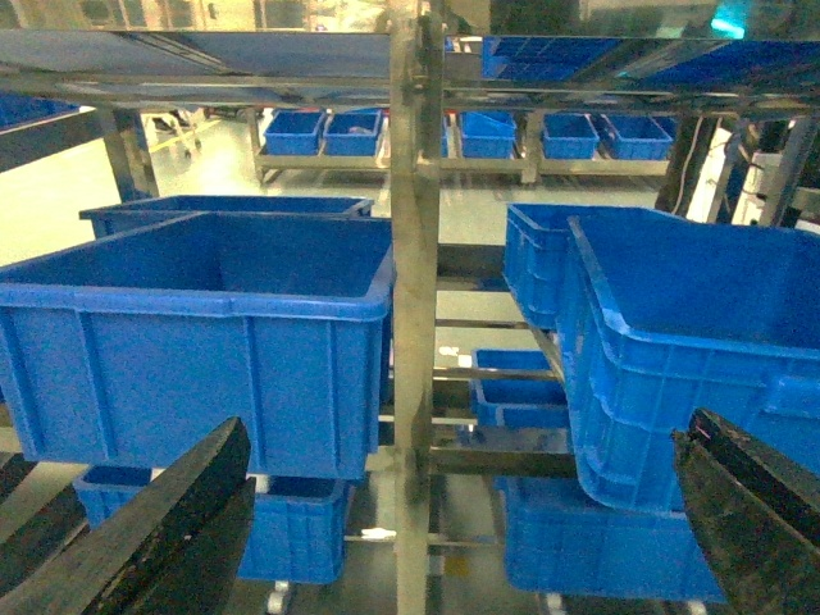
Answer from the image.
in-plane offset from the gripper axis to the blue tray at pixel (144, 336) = left: 0.232 meters / down: 0.155 meters
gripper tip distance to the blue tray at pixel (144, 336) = 0.395 meters
